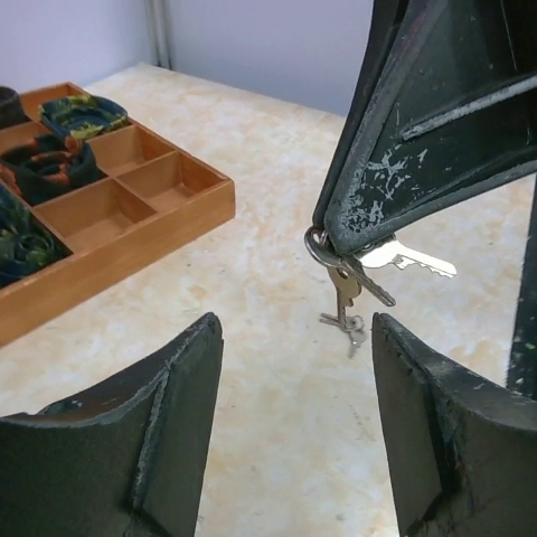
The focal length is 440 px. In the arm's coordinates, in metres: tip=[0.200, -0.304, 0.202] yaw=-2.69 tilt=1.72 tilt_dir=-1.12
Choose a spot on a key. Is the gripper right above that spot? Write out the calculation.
Key: pixel (386, 252)
Where the gripper would land: (291, 523)
Gap right in the image ≈ 0.026 m
Gap up in the image ≈ 0.004 m
Image right, in the arm's axes = (cos(yaw), sin(yaw)) = (cos(-2.69), sin(-2.69)) = (-0.900, -0.436)
Image up, in the arm's axes = (-sin(yaw), cos(yaw)) = (0.436, -0.900)
Move = gap right × image right + gap up × image up = 0.026 × (-0.900, -0.436) + 0.004 × (0.436, -0.900) = (-0.022, -0.015) m
Goal = tip + move = (0.200, -0.304) + (-0.022, -0.015) = (0.178, -0.319) m
Length of the move = √((-0.022)² + (-0.015)²) = 0.027 m
Lined up (within 0.02 m)? 0.027 ≥ 0.02, so no
